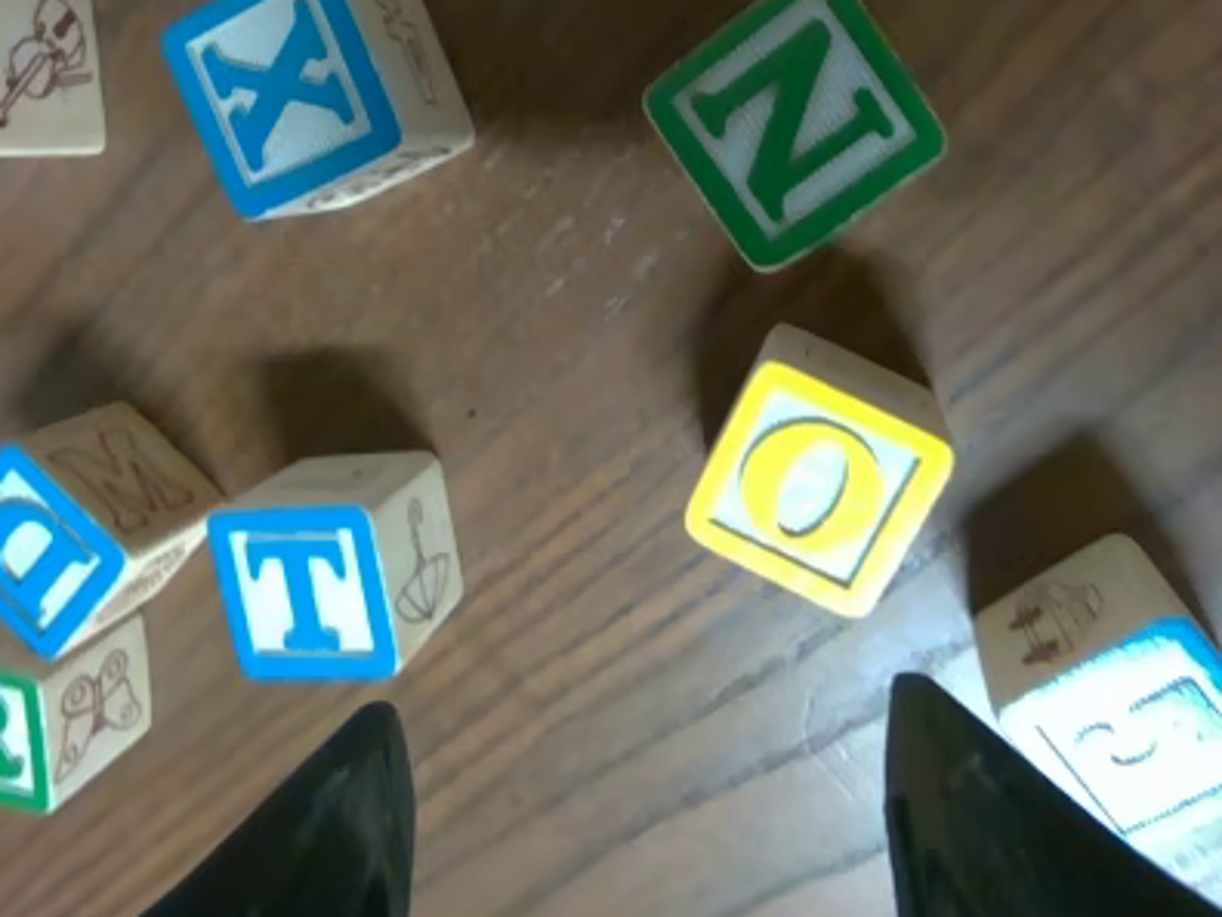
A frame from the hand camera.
Operator: What gripper opening do I need for the blue-lettered cube located at x=331, y=541?
Robot: 0.041 m
Operator: Where along the depth axis is the blue-lettered cube located at x=331, y=541, counting from the camera?
Robot: 0.161 m
Operator: Estimate how far the blue-lettered cube located at x=331, y=541 lies from the yellow cube located at x=825, y=477 in the physical scene.
Robot: 0.079 m
Operator: How far does the block located at x=310, y=72 lie from the point of view of this shot?
Robot: 0.142 m
